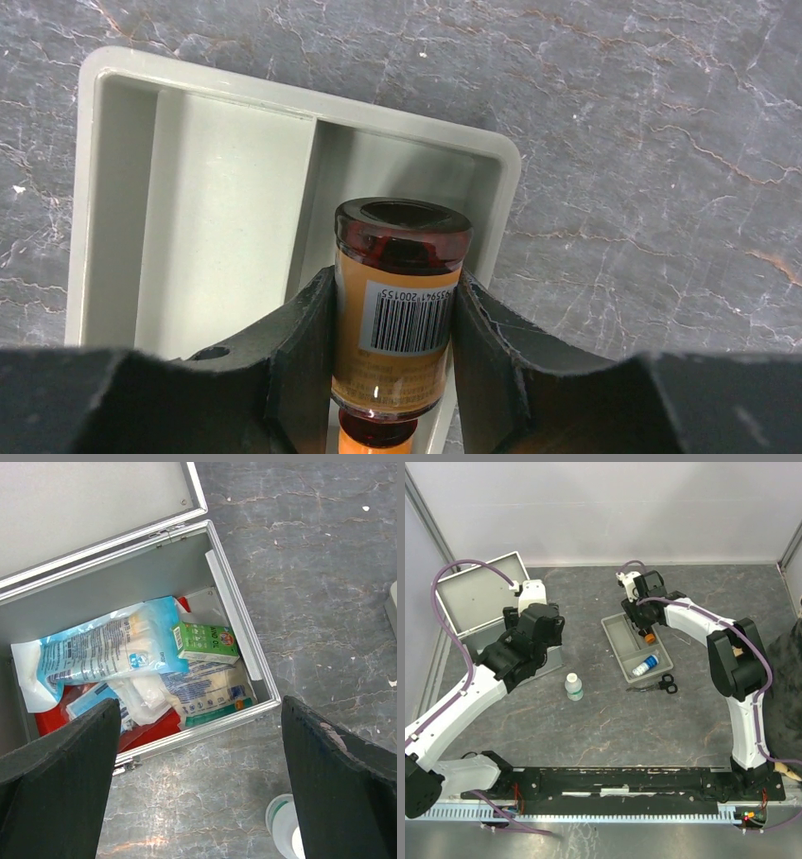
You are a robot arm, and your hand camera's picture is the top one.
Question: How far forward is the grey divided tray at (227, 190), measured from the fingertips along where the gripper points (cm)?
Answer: 3.6 cm.

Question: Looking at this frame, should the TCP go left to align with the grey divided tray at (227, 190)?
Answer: Yep.

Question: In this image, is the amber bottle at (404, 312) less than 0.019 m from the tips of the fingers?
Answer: Nope.

